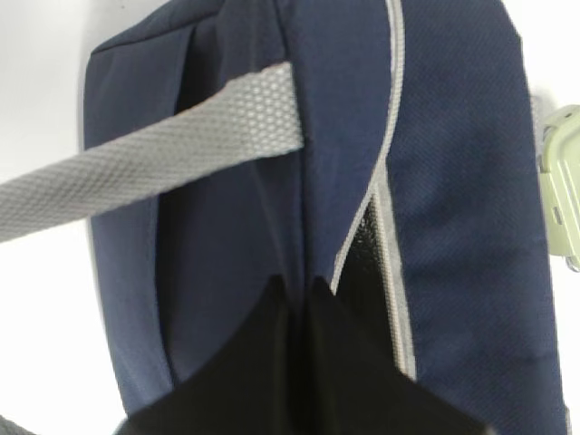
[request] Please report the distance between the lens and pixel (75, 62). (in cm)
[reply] Somewhere near 27.5cm.
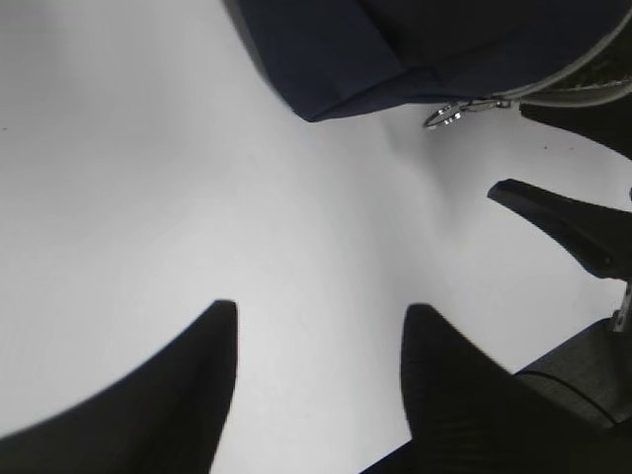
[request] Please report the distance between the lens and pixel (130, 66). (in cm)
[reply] Somewhere near 23.0cm.
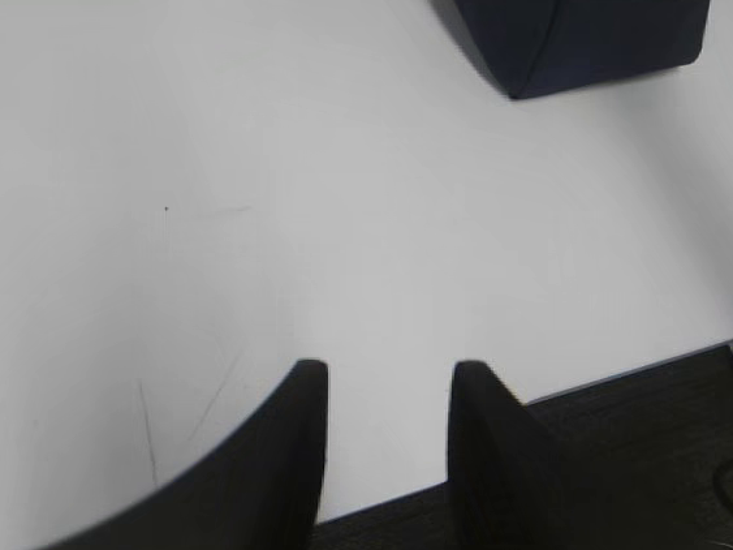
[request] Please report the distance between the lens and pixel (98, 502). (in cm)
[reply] Somewhere near 30.7cm.
